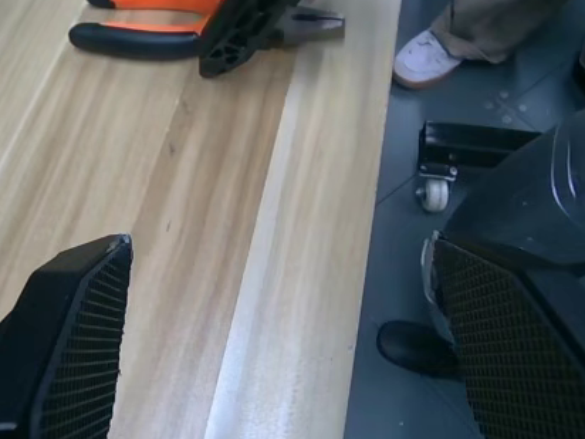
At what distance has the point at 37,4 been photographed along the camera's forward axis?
33.4cm

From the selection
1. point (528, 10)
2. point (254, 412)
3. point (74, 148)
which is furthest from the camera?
point (528, 10)

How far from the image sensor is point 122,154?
282mm

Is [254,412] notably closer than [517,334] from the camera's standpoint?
No

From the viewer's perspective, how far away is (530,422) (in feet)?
0.245

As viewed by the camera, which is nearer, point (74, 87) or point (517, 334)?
point (517, 334)

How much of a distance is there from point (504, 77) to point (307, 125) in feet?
3.323

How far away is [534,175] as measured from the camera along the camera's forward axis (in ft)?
1.344

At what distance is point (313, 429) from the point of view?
22.5cm

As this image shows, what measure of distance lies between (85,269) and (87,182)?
0.683 feet

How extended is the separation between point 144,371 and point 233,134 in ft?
0.417

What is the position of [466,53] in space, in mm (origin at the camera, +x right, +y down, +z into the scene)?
(335, -324, 1106)

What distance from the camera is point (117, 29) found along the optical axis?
303 millimetres

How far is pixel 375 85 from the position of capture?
1.010ft

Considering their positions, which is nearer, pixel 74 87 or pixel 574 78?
pixel 74 87

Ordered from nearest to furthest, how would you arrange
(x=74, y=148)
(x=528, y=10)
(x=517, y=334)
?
(x=517, y=334), (x=74, y=148), (x=528, y=10)

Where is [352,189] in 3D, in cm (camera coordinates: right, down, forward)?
(2.9, -1.5, 27.8)

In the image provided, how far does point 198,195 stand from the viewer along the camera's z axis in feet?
0.894

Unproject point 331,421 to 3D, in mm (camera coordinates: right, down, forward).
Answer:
(15, 80, 227)

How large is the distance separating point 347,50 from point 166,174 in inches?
4.97

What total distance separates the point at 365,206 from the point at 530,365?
0.201 metres

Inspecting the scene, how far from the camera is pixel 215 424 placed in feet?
0.733

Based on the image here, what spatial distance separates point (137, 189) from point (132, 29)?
0.098m
